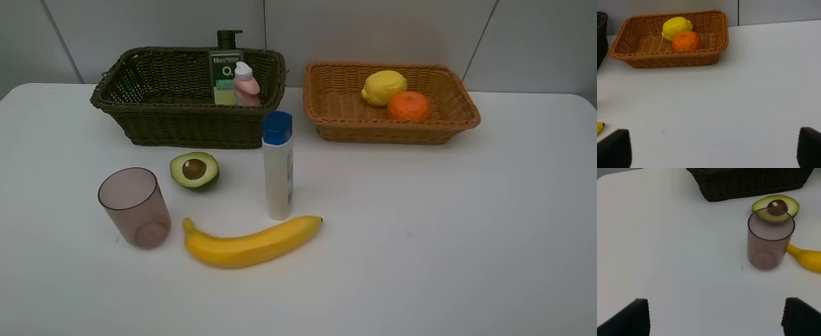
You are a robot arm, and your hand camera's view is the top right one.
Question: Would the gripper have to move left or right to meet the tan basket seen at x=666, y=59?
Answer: left

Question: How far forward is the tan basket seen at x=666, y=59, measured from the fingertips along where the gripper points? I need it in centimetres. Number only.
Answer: 42.0

